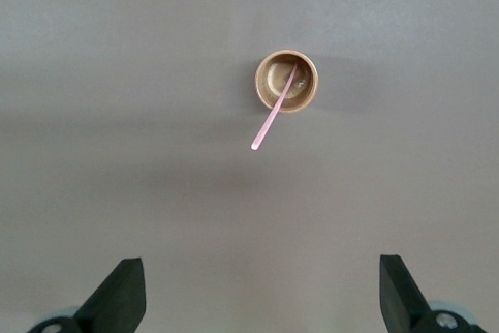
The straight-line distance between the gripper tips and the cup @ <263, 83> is 0.42 m.
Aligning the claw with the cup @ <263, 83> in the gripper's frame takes 0.02 m left and 0.06 m up.
